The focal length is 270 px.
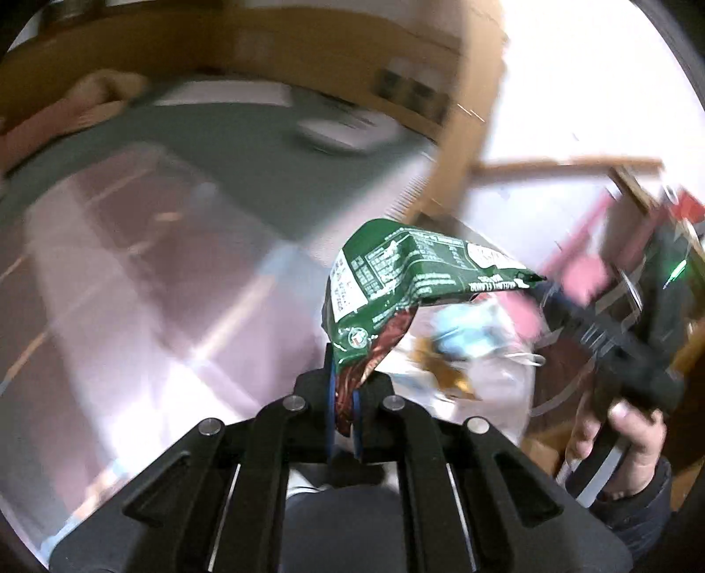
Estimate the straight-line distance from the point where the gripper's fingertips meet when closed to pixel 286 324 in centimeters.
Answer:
18.8

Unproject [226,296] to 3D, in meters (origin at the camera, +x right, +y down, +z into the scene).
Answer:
(-0.137, 0.014, 0.302)

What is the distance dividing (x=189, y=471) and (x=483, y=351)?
13.75 inches

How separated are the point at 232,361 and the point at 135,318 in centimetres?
13.1

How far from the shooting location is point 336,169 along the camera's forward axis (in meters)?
0.571

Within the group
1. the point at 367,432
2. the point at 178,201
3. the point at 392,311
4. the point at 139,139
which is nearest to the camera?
the point at 367,432

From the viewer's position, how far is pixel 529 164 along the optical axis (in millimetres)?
827

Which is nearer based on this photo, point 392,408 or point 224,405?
point 392,408

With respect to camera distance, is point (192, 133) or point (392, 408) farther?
point (192, 133)

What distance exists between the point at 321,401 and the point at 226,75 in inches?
64.66

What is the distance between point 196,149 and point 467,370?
2.205 feet

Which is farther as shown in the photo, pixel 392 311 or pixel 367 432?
pixel 392 311

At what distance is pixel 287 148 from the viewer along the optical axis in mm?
586

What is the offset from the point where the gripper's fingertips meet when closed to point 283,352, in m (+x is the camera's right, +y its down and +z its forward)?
(-0.063, 0.040, 0.156)

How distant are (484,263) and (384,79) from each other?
1.142 m

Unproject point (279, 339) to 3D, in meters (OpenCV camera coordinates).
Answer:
(-0.070, 0.061, 0.294)

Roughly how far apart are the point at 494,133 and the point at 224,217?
1.054 meters

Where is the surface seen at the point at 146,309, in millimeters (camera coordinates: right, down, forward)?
(-228, 29, 256)

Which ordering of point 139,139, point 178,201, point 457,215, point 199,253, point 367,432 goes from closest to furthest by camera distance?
point 367,432 < point 199,253 < point 178,201 < point 139,139 < point 457,215

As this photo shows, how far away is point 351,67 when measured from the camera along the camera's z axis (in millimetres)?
892

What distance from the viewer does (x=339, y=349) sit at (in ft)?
0.319

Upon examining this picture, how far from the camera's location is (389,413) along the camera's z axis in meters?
0.076

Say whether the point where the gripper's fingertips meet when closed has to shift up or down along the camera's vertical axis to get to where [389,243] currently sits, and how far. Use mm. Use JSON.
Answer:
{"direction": "up", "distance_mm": 51}

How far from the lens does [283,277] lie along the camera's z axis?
1.124ft

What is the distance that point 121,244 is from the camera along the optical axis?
29.6 cm

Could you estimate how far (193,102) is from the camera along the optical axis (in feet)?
2.285

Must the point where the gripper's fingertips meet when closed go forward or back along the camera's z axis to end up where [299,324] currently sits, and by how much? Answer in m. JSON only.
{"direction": "forward", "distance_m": 0.182}
